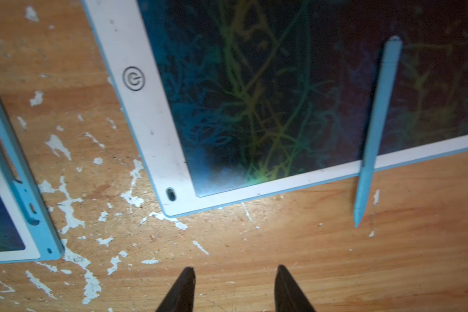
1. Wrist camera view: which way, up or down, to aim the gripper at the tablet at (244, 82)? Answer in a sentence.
To line up on the tablet at (244, 82), the camera view shows the gripper should go up.
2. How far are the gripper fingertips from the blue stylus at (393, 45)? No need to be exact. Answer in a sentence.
The separation between the fingertips and the blue stylus at (393, 45) measures 0.15 m.
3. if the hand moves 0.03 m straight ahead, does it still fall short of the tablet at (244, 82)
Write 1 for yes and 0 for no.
1
